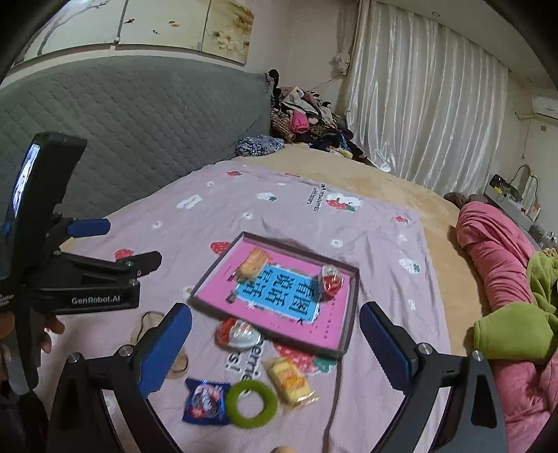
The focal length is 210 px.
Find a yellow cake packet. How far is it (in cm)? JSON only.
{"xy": [253, 266], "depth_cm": 45.7}
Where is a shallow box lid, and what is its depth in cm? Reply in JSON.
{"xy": [354, 296], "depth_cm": 43.3}
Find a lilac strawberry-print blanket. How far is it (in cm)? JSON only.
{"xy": [348, 237], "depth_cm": 61.5}
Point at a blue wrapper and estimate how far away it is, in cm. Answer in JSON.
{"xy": [205, 400], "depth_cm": 22.9}
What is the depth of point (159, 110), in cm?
65.2
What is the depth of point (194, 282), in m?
0.434
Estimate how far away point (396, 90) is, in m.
1.659
